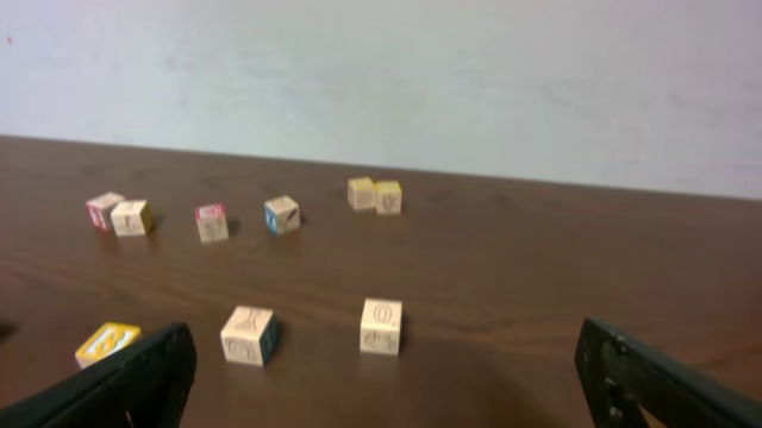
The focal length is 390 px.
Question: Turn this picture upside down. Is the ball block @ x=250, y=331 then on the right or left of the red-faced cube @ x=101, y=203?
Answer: left

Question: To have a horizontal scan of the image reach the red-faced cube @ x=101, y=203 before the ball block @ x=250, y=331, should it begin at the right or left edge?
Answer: left

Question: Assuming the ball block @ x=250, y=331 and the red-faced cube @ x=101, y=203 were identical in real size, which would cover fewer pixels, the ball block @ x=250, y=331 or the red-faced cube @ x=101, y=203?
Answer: the red-faced cube

